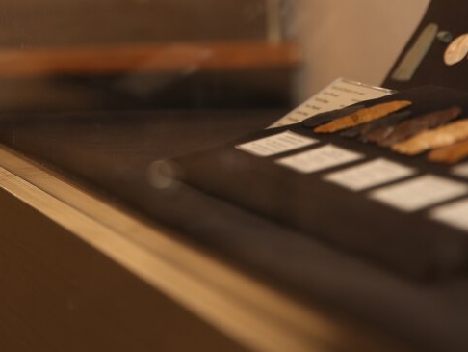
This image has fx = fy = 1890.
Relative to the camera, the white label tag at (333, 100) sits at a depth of 1.66 meters.
